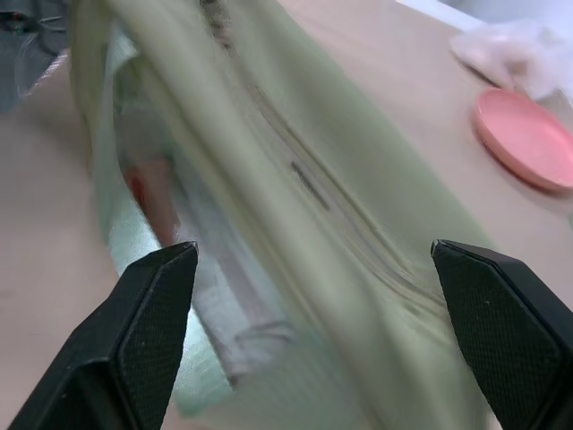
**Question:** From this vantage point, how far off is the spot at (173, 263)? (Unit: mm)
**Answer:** 78 millimetres

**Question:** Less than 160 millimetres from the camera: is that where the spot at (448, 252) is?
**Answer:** yes

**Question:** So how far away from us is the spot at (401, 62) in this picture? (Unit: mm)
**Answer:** 513 millimetres

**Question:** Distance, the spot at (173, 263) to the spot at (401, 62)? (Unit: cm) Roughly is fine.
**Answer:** 53 centimetres

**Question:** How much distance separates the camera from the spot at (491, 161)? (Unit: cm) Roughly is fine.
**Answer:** 45 centimetres

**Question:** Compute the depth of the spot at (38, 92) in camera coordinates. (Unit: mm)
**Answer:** 267 millimetres

